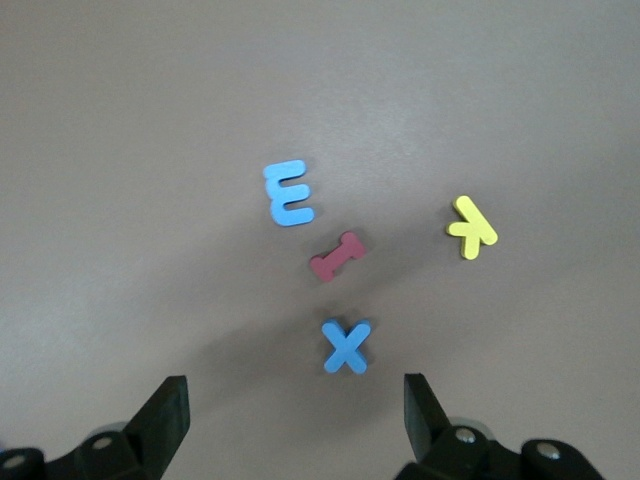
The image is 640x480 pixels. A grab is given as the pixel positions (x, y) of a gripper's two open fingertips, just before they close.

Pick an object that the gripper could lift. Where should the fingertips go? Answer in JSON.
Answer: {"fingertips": [[420, 179], [510, 271]]}

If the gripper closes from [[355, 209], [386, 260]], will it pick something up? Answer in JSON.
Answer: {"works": false, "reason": "slips"}

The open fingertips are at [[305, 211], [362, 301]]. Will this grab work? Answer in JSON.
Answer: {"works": false, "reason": "blocked"}

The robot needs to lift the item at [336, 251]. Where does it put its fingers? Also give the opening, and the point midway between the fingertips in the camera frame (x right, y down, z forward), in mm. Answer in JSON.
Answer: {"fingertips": [[280, 283], [395, 227]], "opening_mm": 76, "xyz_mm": [9, 9, 230]}

